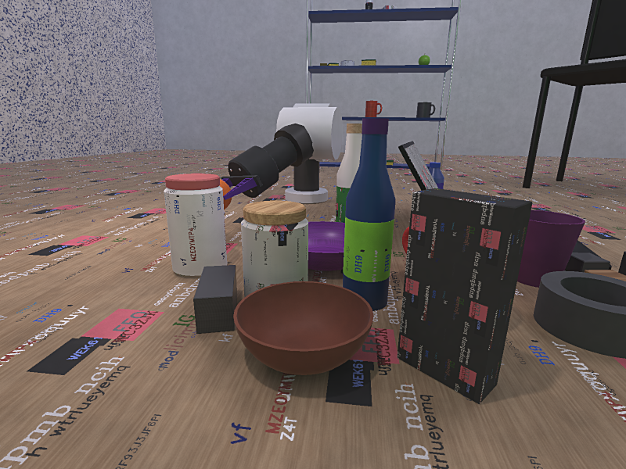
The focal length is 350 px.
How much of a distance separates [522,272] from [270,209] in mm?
389

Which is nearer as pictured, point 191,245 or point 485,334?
point 485,334

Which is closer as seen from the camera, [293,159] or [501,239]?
[501,239]

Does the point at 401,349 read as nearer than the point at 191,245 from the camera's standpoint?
Yes

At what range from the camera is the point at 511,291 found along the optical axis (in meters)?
0.278

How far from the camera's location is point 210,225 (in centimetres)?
51.2

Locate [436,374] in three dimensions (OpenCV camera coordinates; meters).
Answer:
(0.112, 0.127, 0.314)

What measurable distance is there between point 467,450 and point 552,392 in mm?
115

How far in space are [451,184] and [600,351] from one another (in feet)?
4.113

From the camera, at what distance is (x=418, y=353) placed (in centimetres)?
32.5

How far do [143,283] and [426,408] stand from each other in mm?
413

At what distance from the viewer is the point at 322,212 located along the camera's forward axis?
3.188 ft

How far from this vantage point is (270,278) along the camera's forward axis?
1.341 ft

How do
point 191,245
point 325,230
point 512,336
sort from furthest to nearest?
point 325,230 → point 191,245 → point 512,336

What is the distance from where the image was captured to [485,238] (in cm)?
25.9

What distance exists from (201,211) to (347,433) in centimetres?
35.3

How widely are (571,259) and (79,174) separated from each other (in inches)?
76.98

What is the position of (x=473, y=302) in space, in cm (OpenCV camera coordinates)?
(12.7, 5.4, 27.5)

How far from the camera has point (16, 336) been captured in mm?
374

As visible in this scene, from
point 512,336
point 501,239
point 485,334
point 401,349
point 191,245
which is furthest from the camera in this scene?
point 191,245

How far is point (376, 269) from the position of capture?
42.1cm

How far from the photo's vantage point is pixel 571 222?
0.517 metres

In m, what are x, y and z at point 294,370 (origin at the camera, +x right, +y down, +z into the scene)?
(-0.015, 0.113, 0.289)
